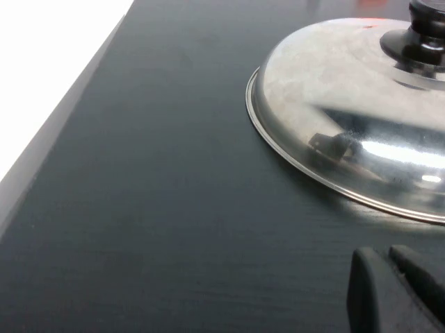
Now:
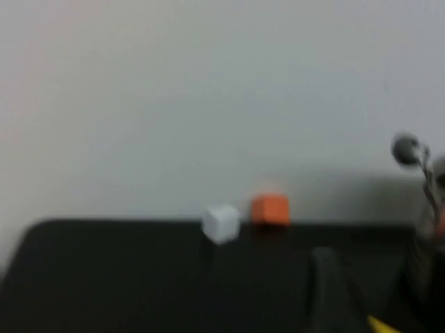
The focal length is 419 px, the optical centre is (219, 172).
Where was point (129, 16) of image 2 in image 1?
out of view
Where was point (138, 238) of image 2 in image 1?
out of view
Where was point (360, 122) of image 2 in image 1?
out of view
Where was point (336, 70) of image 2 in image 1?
out of view
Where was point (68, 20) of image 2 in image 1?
out of view
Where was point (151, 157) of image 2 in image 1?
out of view
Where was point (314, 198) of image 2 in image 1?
out of view
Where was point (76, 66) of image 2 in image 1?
out of view
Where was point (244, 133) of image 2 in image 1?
out of view
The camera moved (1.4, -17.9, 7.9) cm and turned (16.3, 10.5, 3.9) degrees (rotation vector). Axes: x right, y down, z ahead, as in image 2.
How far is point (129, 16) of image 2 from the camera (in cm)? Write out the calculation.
Match in image 1: out of view, so can't triangulate
Estimated depth ≈ 42.6 cm
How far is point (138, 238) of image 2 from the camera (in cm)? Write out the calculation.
Match in image 1: out of view, so can't triangulate
Estimated depth ≈ 50.2 cm
